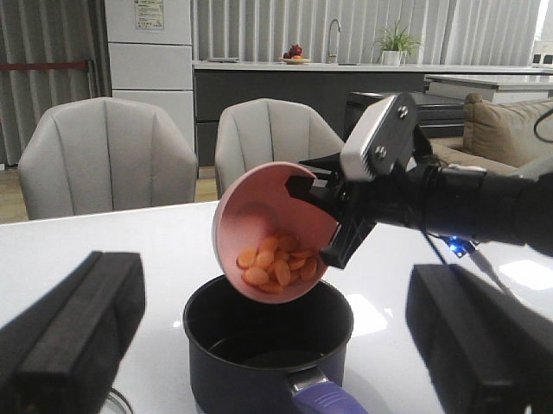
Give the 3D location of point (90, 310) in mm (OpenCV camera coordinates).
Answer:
(-37, 24, 84)

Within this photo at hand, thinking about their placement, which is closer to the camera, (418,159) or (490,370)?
(490,370)

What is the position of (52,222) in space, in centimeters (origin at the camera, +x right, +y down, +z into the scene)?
(-42.7, 6.7, 81.1)

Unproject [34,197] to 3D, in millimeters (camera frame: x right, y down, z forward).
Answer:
(-640, 24, 1128)

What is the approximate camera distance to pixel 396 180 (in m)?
0.338

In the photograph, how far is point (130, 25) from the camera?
282.6 centimetres

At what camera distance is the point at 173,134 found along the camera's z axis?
130.0cm

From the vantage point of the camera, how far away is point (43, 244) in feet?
2.381

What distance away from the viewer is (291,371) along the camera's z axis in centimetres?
35.2

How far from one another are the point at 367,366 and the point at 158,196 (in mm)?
974

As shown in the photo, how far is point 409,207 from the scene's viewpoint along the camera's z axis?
0.336 meters

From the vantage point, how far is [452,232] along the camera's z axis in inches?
13.10

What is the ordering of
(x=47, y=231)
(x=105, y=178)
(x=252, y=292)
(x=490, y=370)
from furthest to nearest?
(x=105, y=178) → (x=47, y=231) → (x=252, y=292) → (x=490, y=370)

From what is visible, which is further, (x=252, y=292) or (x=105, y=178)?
(x=105, y=178)

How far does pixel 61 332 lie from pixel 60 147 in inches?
49.76

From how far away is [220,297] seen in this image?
1.598ft

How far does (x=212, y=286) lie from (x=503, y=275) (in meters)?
0.482

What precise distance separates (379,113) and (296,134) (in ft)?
3.860

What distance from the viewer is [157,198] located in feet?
4.315

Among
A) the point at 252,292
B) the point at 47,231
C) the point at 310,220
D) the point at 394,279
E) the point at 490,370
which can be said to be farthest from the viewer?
the point at 47,231

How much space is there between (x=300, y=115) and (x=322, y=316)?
42.49 inches

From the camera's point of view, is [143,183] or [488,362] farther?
[143,183]

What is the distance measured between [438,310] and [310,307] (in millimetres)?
421
